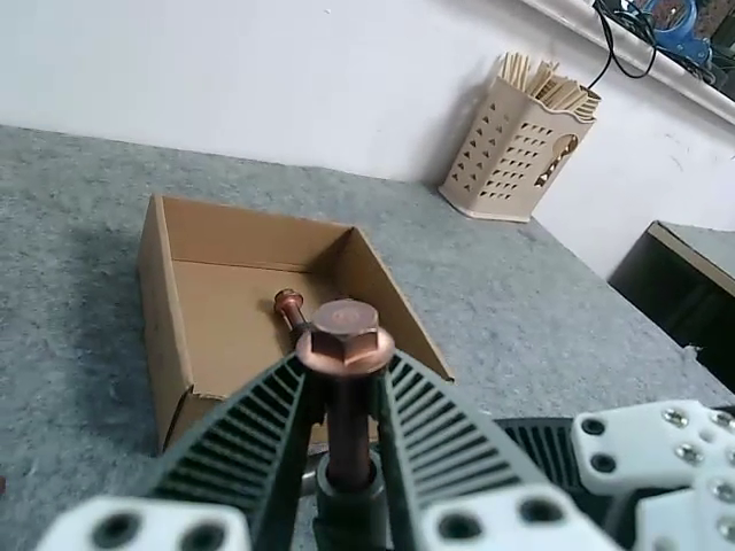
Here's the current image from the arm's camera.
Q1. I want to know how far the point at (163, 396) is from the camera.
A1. 25.4 cm

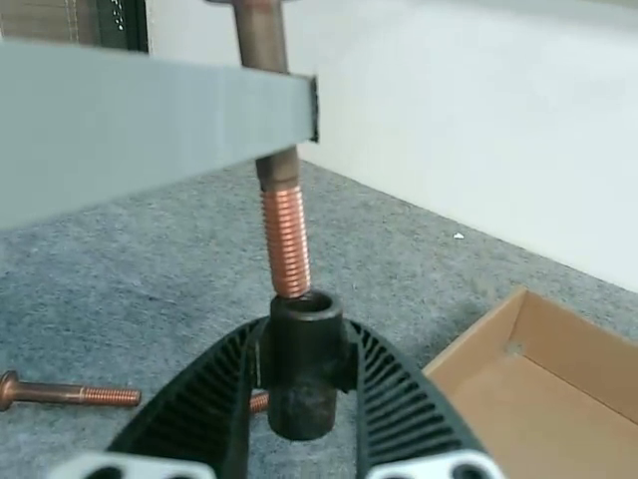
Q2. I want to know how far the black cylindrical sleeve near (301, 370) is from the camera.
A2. 10.9 cm

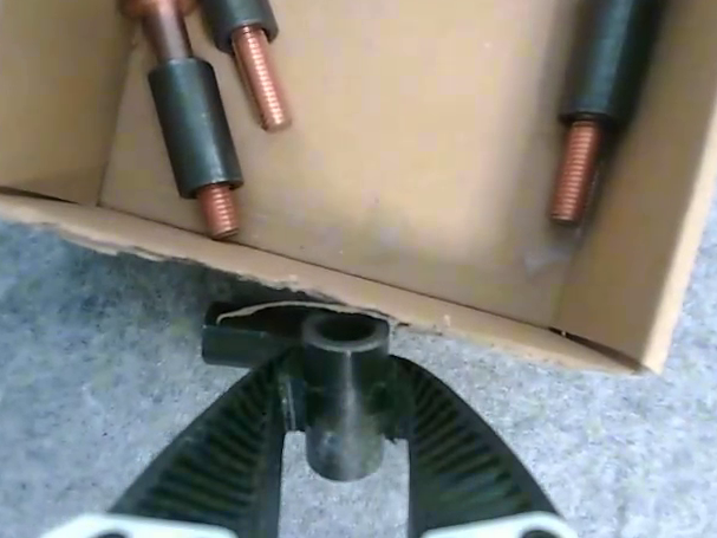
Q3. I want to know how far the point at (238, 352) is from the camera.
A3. 14.9 cm

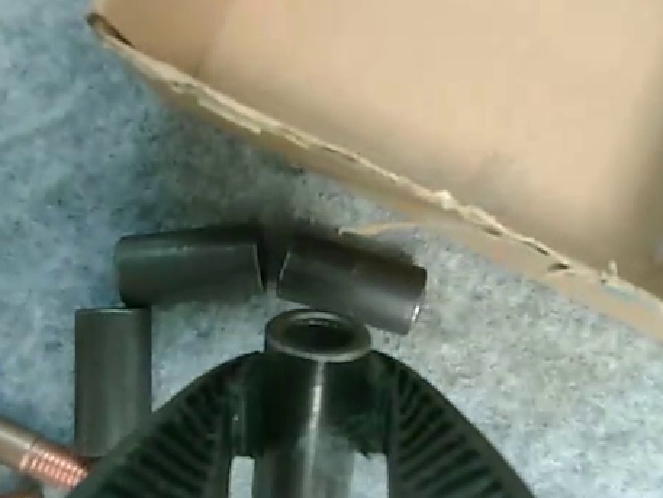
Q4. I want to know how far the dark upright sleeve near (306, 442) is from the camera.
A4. 11.2 cm

